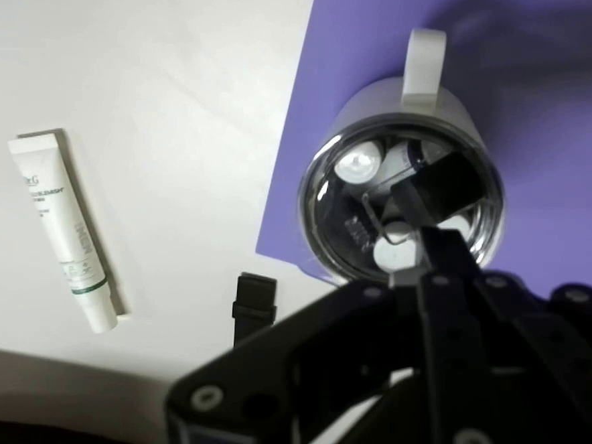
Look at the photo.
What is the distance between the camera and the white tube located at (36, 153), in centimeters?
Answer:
About 31.2cm
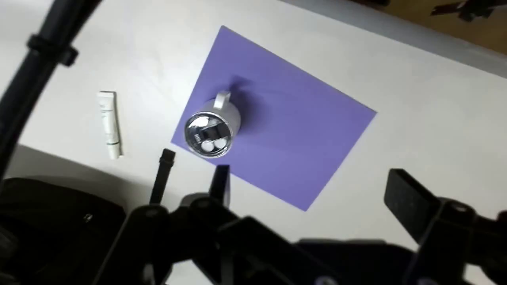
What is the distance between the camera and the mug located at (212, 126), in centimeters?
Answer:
About 48.6cm
